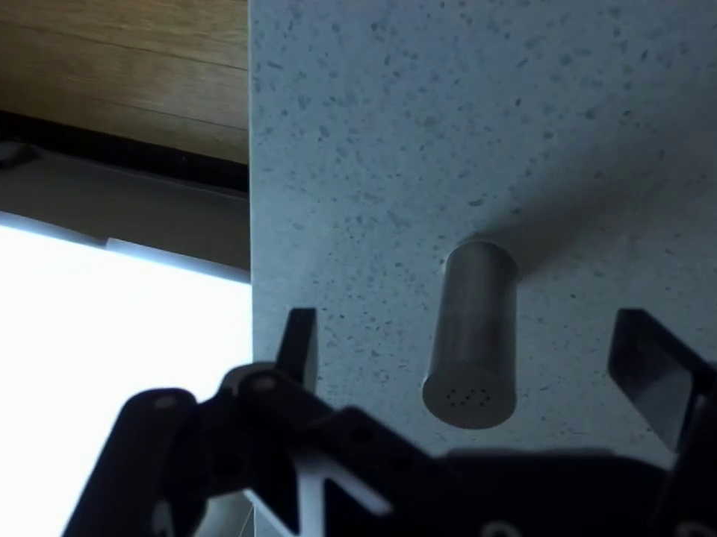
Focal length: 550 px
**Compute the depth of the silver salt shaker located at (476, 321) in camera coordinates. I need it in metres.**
0.204 m.

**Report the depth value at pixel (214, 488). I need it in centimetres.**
11.4 cm.

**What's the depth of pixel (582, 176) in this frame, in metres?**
0.220 m.

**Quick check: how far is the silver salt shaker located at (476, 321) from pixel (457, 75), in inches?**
3.7 in.

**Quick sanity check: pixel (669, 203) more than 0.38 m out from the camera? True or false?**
False.

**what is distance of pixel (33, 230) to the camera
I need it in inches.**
41.0 in.

